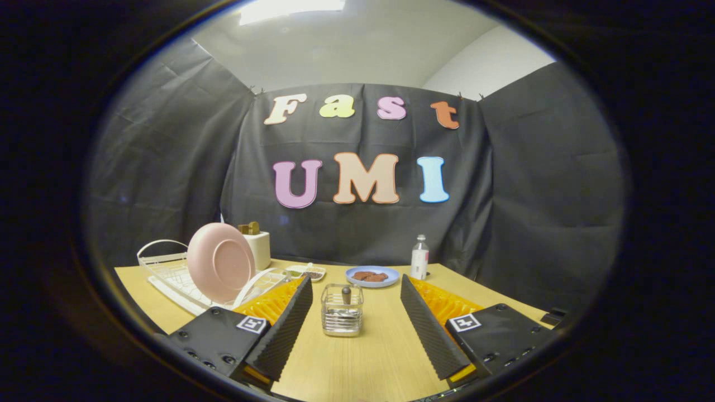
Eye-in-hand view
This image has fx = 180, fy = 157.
**Question:** What's the distance to the spot at (495, 134) from the camera position?
**Answer:** 0.801 m

**Question:** what depth is the spot at (272, 102) at
**Answer:** 1.074 m

**Question:** What depth does the camera see the spot at (456, 231) at?
**Answer:** 0.840 m

